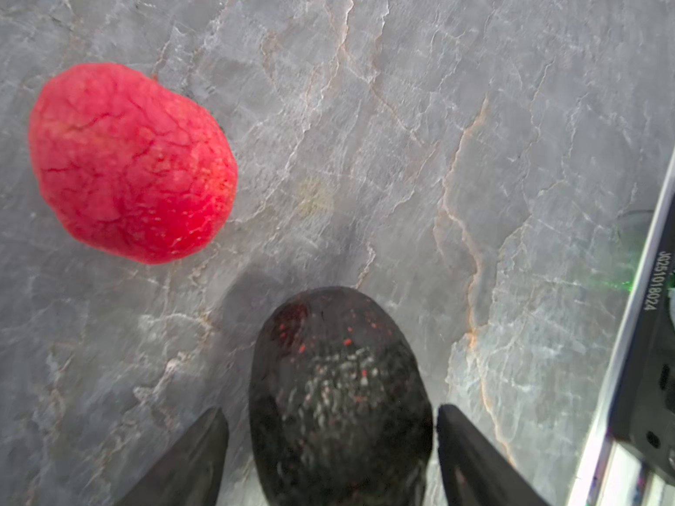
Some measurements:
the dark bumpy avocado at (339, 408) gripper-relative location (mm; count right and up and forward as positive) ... +5, +22, -10
